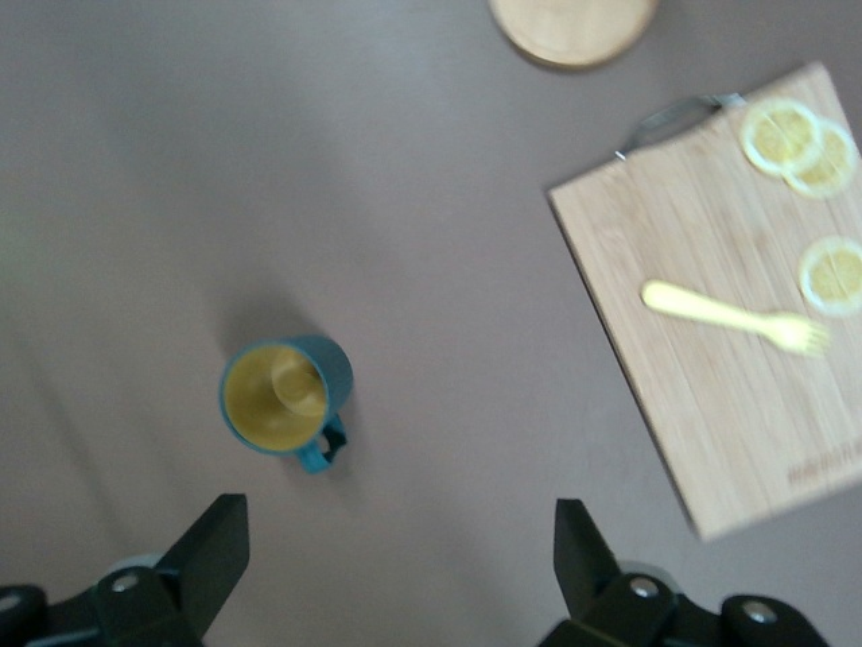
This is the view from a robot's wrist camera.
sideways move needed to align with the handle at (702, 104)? 23 cm right, approximately.
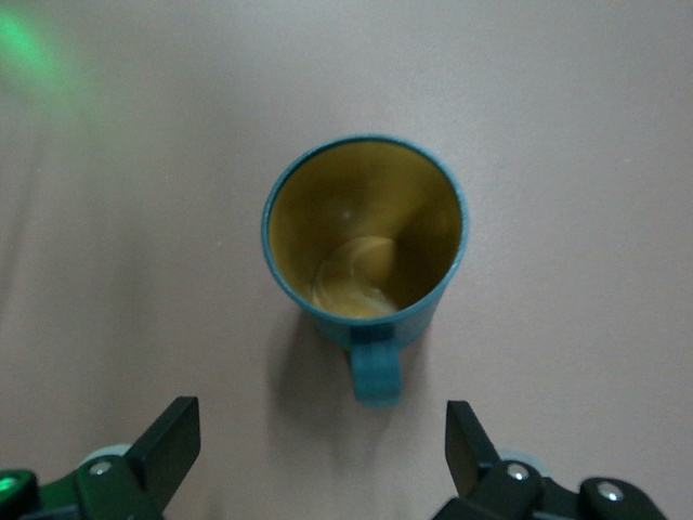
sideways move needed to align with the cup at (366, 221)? 2 cm right, approximately.
